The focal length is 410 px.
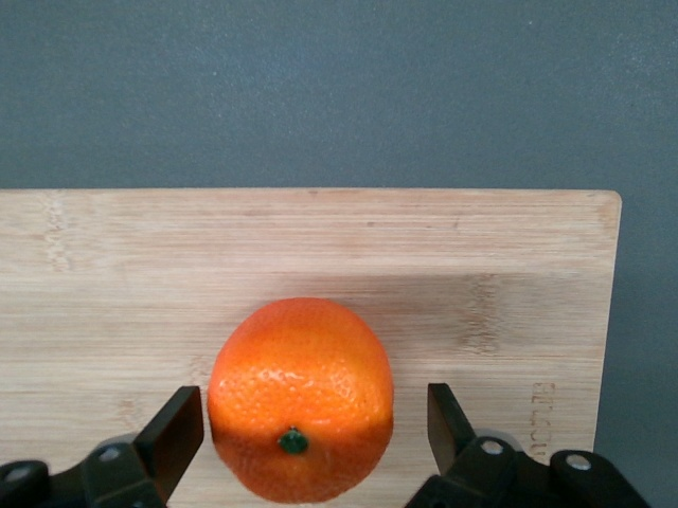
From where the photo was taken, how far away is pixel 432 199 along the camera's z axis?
17.0 centimetres

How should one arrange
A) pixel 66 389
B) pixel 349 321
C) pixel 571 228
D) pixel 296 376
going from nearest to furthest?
pixel 296 376
pixel 349 321
pixel 571 228
pixel 66 389

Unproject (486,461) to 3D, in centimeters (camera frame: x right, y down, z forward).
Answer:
(3.6, 5.0, 10.1)

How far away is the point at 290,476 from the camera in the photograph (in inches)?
4.92

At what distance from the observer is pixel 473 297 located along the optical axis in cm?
17.5

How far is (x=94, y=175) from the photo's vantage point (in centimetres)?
18.1

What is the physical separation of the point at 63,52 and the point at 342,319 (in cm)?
16.5

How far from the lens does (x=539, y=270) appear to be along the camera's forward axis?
17.2cm

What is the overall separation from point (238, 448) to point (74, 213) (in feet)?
0.41

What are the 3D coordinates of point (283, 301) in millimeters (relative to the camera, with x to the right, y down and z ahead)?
(-22, 16, 155)

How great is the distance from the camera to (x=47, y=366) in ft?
0.61

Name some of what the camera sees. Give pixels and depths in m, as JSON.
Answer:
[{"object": "orange", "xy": [301, 397], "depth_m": 0.121}, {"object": "board", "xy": [318, 243], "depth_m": 0.174}]

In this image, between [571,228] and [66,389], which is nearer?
[571,228]

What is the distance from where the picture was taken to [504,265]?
0.564 ft

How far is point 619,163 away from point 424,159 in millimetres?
85

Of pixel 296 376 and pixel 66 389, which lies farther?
pixel 66 389

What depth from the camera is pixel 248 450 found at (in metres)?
0.12

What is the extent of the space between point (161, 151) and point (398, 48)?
0.366ft
